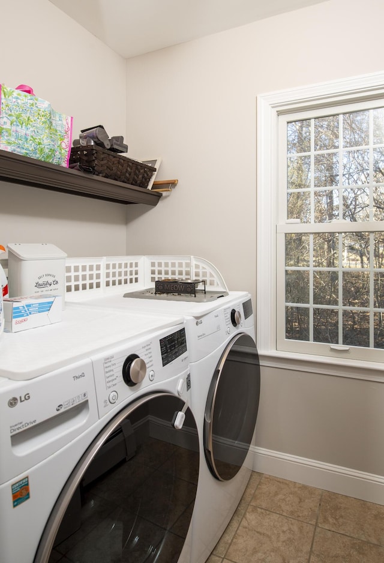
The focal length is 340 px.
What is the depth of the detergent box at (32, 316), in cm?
99.9
